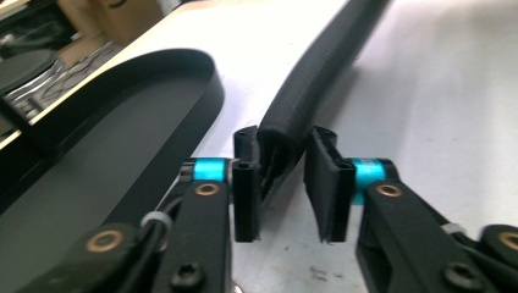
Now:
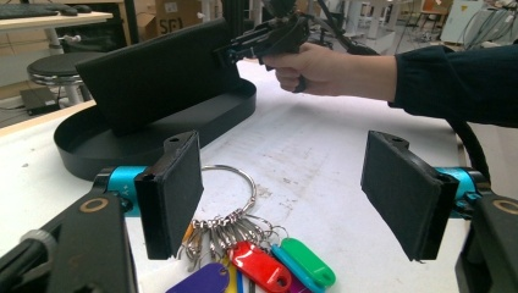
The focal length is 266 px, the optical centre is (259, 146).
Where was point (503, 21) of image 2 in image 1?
out of view
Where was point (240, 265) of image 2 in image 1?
out of view
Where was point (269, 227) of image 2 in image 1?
out of view
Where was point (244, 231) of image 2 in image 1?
out of view
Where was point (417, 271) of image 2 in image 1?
out of view
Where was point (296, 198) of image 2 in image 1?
out of view
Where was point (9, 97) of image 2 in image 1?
out of view
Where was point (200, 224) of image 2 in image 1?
out of view
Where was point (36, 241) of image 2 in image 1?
on the gripper
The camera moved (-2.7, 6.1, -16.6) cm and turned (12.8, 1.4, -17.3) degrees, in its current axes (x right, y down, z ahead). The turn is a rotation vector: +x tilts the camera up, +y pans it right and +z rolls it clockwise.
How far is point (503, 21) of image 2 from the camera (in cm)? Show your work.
Same point in image 1: out of view, so can't triangulate
Estimated depth ≈ 236.3 cm
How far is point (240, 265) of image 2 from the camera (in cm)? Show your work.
Same point in image 1: out of view, so can't triangulate
Estimated depth ≈ 17.9 cm
